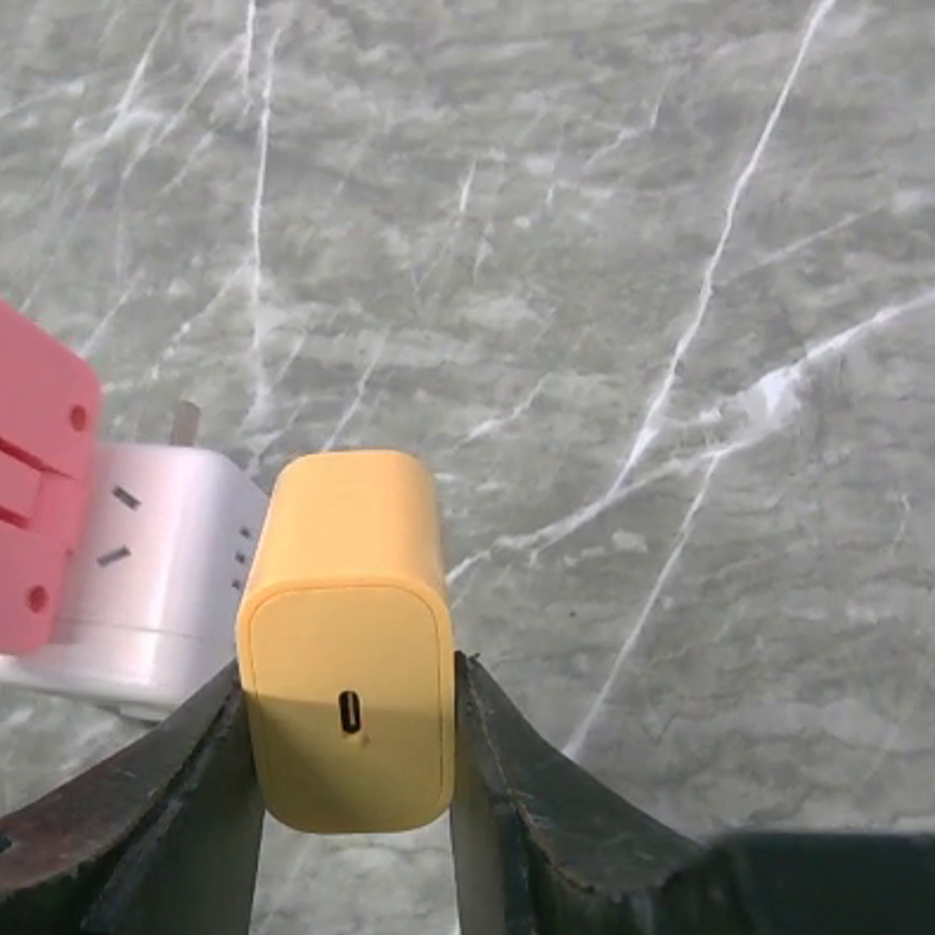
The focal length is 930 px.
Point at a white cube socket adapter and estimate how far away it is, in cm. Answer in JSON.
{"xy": [164, 557], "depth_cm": 20.0}
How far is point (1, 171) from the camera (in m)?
0.31
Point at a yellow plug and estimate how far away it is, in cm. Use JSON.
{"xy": [342, 626], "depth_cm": 11.7}
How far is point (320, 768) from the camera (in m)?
0.13
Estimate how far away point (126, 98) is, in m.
0.31
